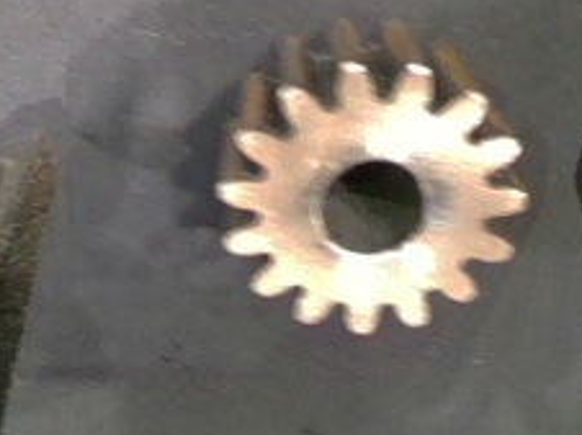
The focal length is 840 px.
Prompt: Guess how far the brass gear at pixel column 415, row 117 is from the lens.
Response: The camera is 4.2 inches from the brass gear at pixel column 415, row 117.

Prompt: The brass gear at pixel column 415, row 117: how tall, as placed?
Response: I'd say 1.0 inches.

